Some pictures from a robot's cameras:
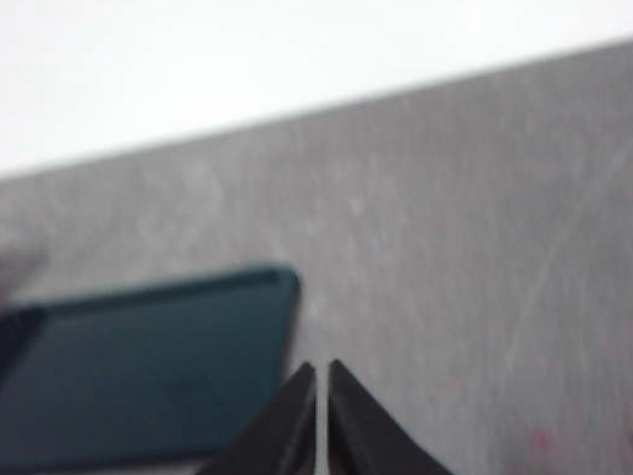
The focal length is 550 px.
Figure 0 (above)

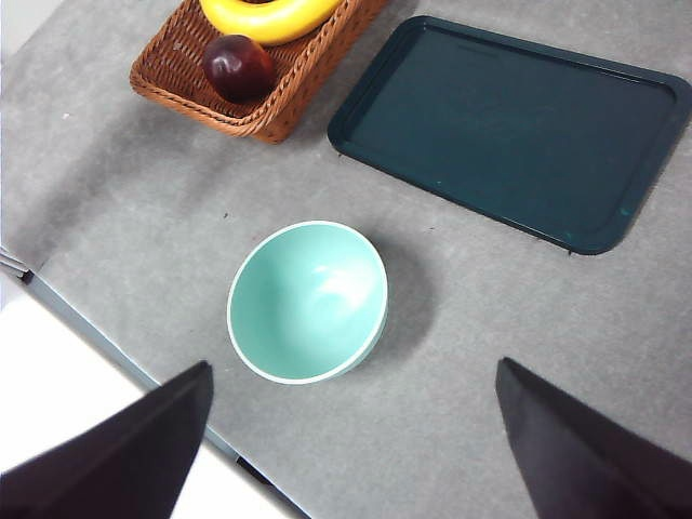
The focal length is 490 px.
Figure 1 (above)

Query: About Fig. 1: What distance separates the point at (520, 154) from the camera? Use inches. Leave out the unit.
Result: 15.5
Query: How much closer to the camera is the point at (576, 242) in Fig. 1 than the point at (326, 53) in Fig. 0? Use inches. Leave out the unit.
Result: 12.9
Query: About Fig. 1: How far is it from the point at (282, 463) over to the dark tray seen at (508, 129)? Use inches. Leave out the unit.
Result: 12.5
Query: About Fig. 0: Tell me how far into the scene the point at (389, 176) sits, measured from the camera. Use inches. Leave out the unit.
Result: 20.6
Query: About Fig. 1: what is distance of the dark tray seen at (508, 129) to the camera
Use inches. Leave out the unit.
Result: 16.0
